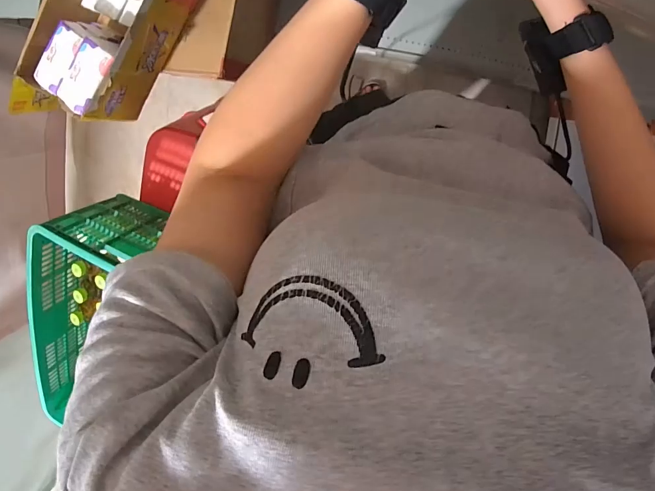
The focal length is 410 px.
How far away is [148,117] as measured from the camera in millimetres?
1392

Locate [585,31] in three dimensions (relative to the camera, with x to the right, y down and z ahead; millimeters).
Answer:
(189, -150, 222)

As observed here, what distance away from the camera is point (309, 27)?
0.242 meters

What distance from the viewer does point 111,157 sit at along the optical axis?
56.75 inches

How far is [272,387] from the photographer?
14.5cm

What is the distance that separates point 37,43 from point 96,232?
43.4cm

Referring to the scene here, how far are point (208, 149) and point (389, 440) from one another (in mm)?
216

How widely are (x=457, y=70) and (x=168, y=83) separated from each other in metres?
0.968

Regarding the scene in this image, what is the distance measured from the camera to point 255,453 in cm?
13.4

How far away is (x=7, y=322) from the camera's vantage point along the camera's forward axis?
1.102 metres

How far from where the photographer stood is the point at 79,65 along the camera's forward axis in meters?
0.588

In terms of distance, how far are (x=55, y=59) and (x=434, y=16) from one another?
2.904 ft

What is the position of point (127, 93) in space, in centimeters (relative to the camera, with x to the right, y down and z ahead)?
(-40.3, -29.7, 70.4)

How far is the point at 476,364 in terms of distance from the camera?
5.82 inches

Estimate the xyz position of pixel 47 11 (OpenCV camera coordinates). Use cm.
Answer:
(-59.0, -47.2, 59.5)

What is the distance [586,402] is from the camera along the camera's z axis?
13.5cm
